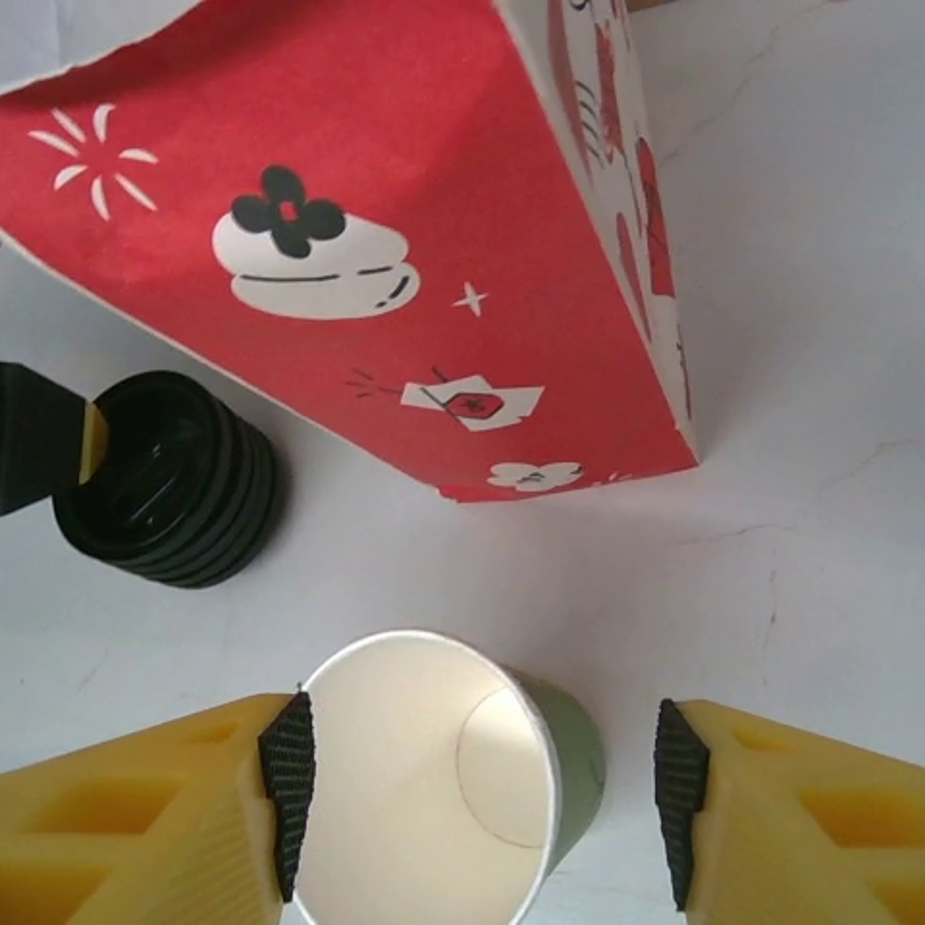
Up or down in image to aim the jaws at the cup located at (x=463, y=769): Down.
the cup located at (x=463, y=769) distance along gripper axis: 5.9 in.
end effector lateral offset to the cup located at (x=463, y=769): Left by 0.3 in.
